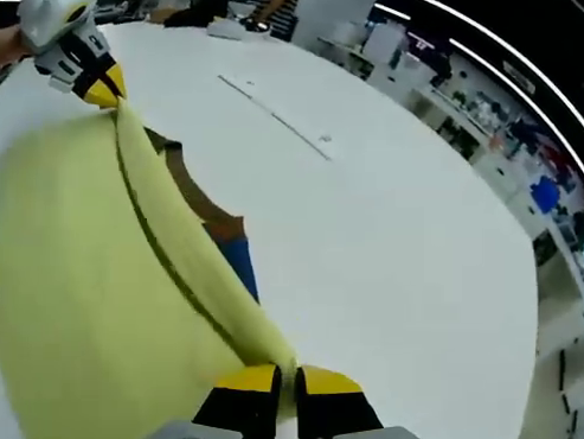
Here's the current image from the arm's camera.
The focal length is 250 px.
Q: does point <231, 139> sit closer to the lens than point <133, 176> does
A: No.
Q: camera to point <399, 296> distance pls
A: Maybe 183 millimetres.
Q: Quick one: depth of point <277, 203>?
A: Its depth is about 208 millimetres.
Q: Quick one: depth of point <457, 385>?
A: It's about 143 millimetres away.
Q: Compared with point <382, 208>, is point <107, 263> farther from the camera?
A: No.
